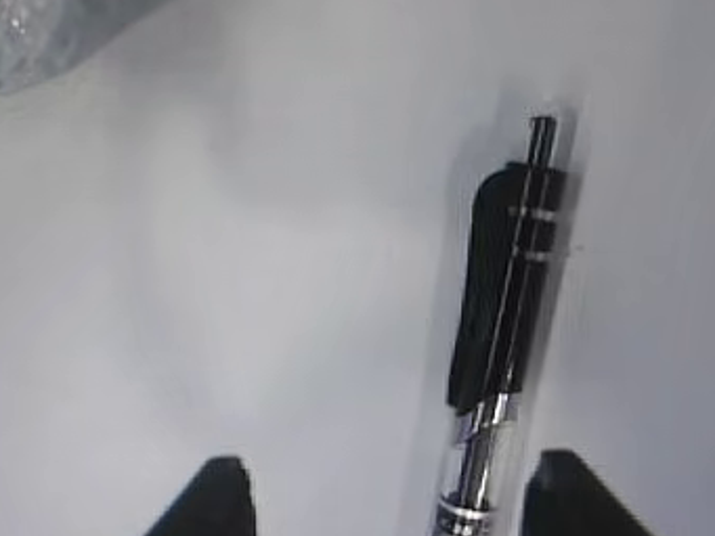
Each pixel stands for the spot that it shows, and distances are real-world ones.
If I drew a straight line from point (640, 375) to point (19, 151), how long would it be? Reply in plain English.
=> Around 138 mm, point to point.
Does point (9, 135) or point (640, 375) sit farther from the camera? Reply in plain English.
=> Point (9, 135) is the farther one.
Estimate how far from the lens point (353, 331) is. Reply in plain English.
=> Depth: 207 mm.
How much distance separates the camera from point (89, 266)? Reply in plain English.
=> Roughly 223 mm from the viewpoint.
